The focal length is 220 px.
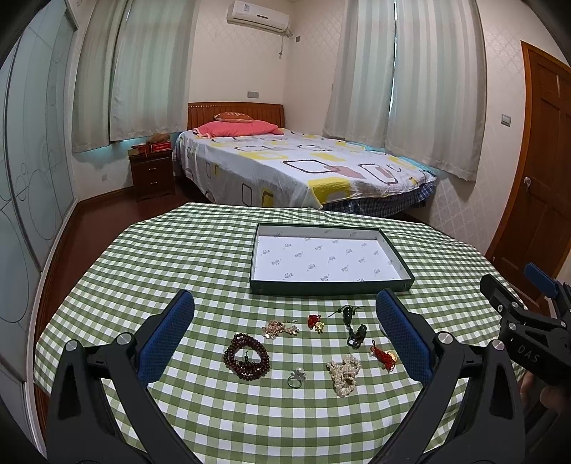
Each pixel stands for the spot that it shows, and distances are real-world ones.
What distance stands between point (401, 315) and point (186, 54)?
2687 mm

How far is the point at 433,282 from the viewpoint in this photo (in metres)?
0.430

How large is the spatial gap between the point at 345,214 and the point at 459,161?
4.391 feet

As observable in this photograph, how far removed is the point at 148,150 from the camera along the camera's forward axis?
1748mm

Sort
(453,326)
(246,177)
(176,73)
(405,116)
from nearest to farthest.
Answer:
(453,326)
(246,177)
(405,116)
(176,73)

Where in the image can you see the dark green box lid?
(332,282)

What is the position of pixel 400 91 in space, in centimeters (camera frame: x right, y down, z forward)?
(101.4, -122.4, 145.3)

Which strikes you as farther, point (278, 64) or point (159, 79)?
point (278, 64)

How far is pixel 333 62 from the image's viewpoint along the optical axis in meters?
1.944

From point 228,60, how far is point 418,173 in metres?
2.472

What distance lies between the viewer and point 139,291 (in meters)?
0.345

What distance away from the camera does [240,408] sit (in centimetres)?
20.1

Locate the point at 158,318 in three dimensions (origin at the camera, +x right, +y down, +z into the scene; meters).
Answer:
(-0.056, 0.039, 0.079)

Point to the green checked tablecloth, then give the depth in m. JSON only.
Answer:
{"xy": [200, 257], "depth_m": 0.459}

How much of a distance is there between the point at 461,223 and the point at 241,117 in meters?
2.411

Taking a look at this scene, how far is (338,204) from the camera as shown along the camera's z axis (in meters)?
0.854

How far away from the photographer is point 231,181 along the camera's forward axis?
117.2 cm

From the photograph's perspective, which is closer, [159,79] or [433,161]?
[433,161]

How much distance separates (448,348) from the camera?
2.19 inches
